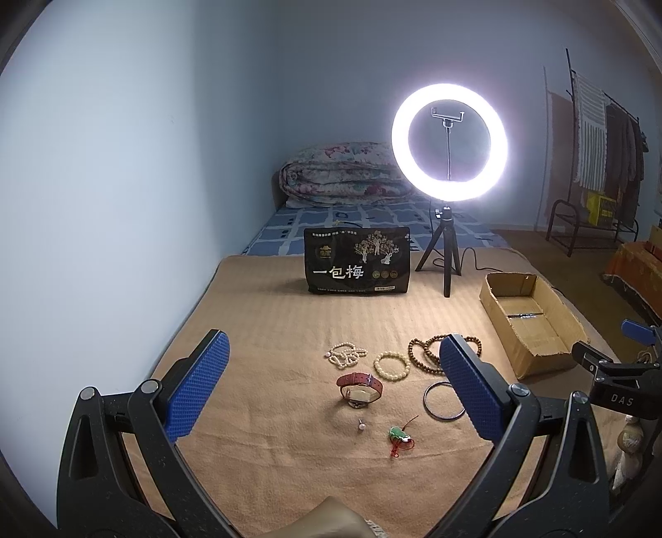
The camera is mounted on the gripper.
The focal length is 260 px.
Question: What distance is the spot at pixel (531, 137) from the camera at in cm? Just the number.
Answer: 145

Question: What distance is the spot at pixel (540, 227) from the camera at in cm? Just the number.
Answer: 178

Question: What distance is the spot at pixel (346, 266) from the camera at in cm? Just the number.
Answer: 57

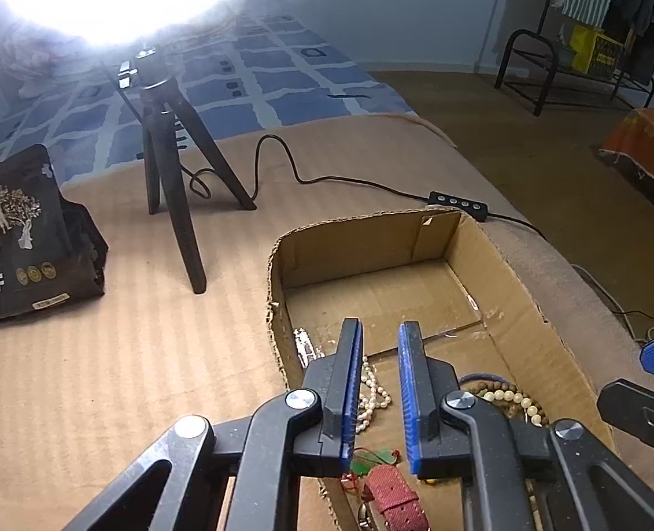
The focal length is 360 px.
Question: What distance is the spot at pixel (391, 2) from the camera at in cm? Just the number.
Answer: 132

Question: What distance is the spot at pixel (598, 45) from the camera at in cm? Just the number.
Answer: 123

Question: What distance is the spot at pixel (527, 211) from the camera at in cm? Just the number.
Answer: 93

